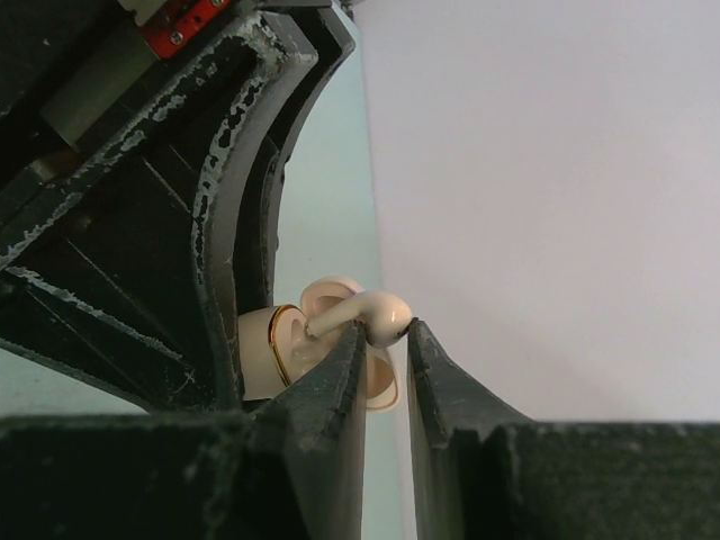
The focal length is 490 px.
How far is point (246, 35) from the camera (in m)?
0.077
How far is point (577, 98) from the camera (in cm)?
71.0
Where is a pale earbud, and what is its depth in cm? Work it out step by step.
Pixel: (371, 306)
Edges: (325, 310), (408, 323)
Apparent size = √((408 - 325)² + (323 - 310)²) = 84 px
True size ≈ 2.6 cm
Distance from the camera = focal length × true size / apparent size = 490 × 2.6 / 84 = 15.2 cm
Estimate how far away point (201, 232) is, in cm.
9.9
